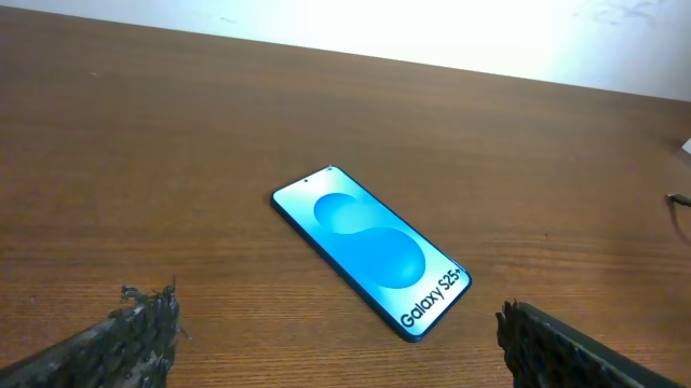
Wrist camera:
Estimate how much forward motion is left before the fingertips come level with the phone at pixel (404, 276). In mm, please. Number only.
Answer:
130
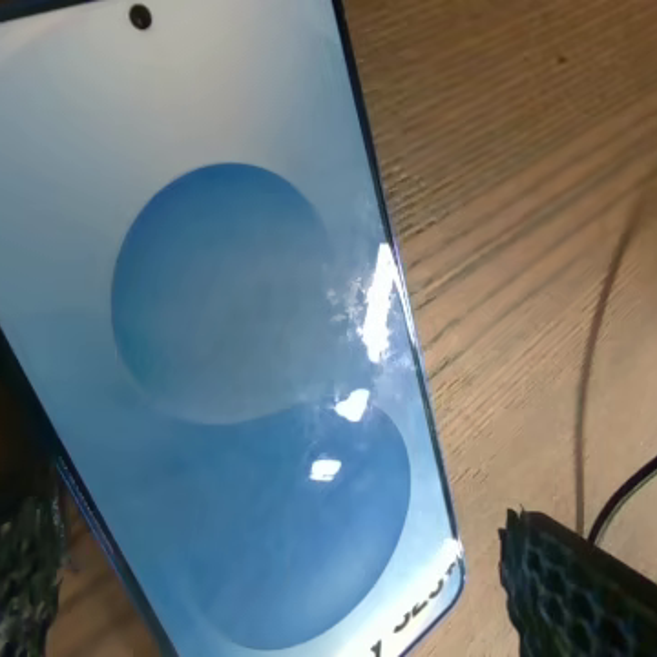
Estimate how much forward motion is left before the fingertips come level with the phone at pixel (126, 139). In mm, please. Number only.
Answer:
20
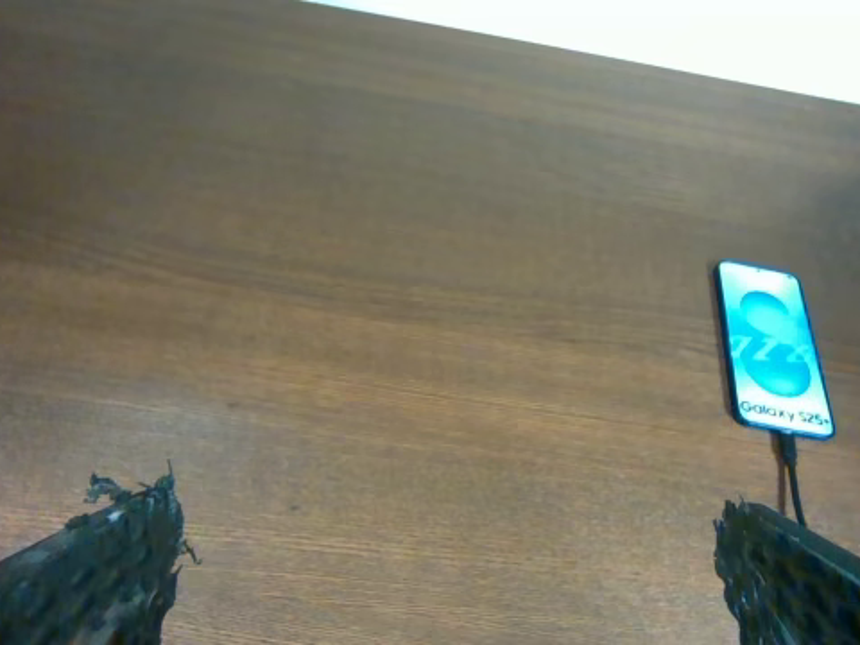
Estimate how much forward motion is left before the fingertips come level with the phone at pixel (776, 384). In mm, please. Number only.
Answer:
312
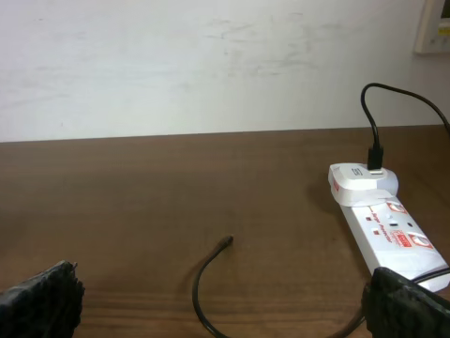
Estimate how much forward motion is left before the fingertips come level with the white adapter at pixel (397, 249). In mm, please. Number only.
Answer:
164
